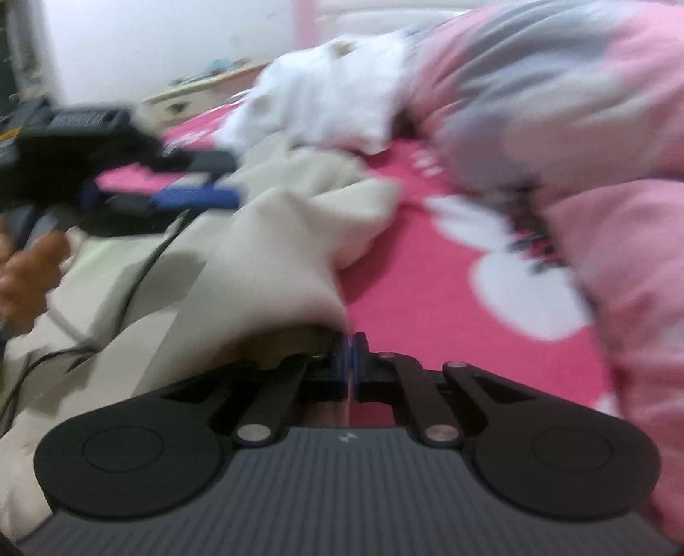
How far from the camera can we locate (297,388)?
7.5 cm

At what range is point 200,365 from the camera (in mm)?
82

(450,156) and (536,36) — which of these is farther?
(450,156)

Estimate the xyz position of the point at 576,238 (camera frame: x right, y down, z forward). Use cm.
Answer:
(17.0, -1.7, 18.9)

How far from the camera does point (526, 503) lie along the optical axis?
33 mm

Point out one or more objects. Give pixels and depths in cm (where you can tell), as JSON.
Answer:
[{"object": "pink flowered sheet", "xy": [428, 265], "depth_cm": 23.5}, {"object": "bedside table", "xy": [193, 99], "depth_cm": 108.5}, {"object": "jacket", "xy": [278, 257]}]

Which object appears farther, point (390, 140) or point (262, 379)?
point (390, 140)

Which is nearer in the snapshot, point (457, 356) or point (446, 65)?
point (457, 356)

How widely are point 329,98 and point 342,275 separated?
0.227 m

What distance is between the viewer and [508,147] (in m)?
0.221

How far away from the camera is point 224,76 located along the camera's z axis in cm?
103.5

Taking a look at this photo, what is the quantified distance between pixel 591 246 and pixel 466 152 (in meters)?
0.150

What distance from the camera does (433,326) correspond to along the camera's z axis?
193 mm

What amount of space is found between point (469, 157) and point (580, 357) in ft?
0.668

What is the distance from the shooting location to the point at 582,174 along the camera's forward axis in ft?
0.545

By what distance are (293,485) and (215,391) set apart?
0.036 m

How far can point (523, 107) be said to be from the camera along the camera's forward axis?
0.594ft

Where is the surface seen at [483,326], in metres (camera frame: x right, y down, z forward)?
(0.088, 0.041, 0.187)
